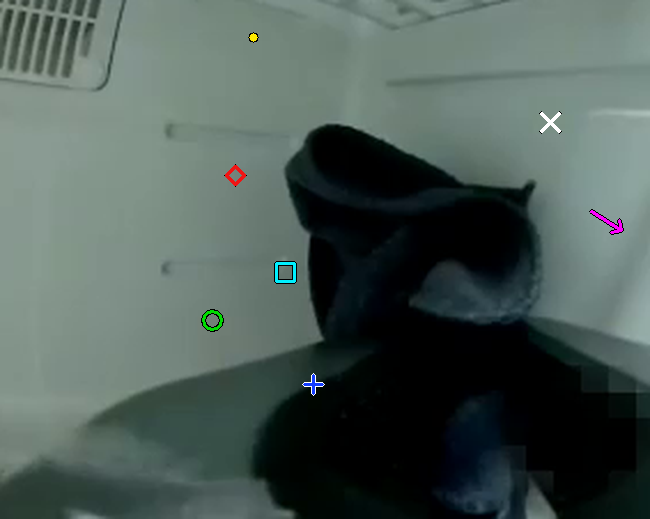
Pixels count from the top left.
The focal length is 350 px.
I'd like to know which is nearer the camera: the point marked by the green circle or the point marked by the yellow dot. point marked by the yellow dot
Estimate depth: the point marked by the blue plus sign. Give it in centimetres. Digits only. 7.8
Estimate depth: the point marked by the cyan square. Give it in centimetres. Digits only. 19.5
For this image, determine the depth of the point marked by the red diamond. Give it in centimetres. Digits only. 16.8
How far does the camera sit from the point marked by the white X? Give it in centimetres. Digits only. 7.9
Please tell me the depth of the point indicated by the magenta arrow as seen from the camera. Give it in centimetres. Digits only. 6.7
